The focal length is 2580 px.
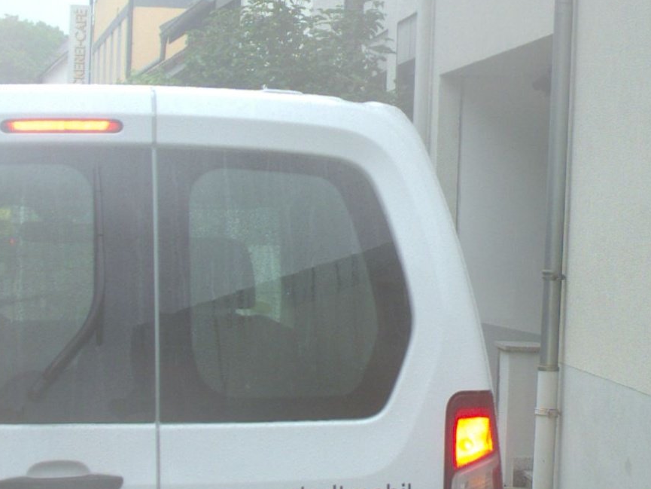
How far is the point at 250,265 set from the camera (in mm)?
5040

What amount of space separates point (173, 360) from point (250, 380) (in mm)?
159

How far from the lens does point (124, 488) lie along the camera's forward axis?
4950mm

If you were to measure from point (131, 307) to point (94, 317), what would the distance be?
0.08 metres

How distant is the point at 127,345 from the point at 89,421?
0.16 meters

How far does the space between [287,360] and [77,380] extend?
42 centimetres

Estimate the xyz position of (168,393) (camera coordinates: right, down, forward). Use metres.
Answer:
(-0.30, 0.29, 4.97)

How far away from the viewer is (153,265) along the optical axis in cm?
502

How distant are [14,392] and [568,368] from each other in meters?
9.07

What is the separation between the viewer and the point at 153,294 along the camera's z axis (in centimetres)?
501

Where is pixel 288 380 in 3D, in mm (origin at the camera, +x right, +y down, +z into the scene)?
(-71, 263, 5033)

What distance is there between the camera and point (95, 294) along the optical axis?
4979mm

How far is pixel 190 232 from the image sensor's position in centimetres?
505

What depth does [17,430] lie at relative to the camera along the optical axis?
5.02m

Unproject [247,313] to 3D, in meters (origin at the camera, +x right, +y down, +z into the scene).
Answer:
(-0.15, 0.13, 5.01)

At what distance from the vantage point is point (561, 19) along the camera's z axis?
1511cm

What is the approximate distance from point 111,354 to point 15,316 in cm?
20

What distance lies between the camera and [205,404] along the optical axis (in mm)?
5015
